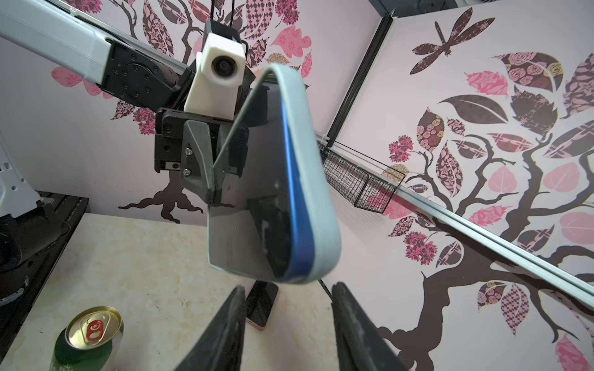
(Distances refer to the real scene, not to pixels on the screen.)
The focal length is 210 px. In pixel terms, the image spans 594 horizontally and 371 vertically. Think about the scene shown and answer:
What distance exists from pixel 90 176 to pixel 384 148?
36.36 inches

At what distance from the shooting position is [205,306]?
19.04 inches

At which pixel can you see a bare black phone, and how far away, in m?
[261, 303], 0.553 m

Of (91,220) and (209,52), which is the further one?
(91,220)

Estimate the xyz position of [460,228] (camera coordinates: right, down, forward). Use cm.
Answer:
(41.6, 11.2, 50.5)

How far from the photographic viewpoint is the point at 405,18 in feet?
2.527

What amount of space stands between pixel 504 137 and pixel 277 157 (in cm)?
66.9

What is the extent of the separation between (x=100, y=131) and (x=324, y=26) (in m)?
0.768

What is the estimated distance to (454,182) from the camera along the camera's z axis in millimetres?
550

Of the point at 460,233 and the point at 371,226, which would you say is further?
the point at 371,226

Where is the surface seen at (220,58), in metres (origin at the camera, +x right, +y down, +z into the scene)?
(-0.060, -0.096, 0.179)

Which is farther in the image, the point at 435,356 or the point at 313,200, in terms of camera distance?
the point at 435,356

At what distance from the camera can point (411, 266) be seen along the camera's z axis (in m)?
0.594

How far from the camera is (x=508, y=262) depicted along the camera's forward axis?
451 mm

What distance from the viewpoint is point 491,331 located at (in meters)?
0.452

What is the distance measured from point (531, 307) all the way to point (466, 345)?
0.152 meters

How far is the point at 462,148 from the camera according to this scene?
551 millimetres

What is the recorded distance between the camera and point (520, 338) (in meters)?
0.420
